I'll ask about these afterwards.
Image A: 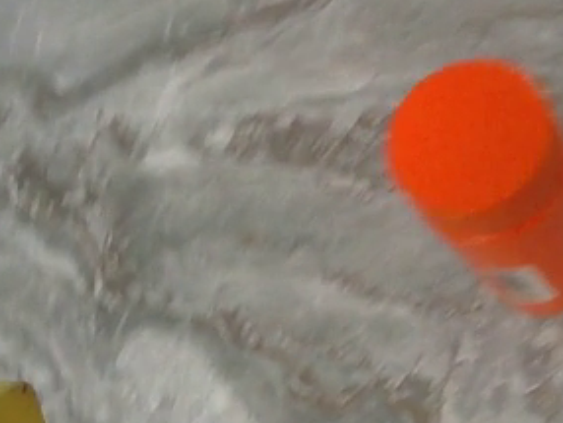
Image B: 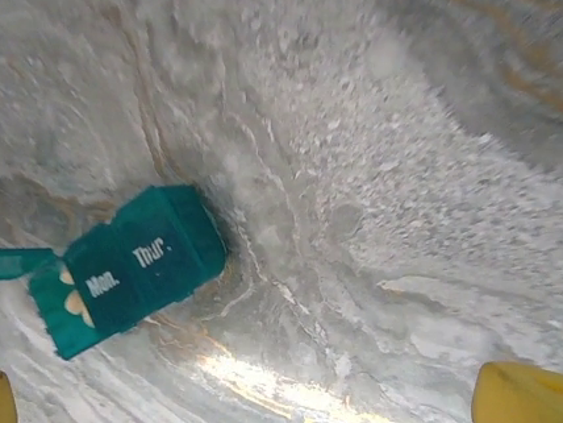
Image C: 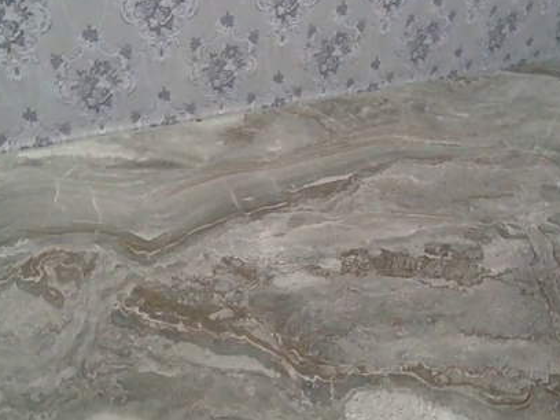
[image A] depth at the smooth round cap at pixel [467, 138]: 215 millimetres.
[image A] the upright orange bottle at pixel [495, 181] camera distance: 206 millimetres.
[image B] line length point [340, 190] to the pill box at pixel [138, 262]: 77 millimetres.
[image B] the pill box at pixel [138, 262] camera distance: 185 millimetres.
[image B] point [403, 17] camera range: 163 millimetres.
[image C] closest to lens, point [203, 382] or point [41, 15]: Point [203, 382].
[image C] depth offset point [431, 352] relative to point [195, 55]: -130 millimetres.
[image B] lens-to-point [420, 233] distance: 170 millimetres.
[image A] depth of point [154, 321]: 392 millimetres.
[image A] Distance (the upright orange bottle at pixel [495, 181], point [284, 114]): 206 millimetres.
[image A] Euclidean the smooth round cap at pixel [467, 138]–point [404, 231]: 128 millimetres.
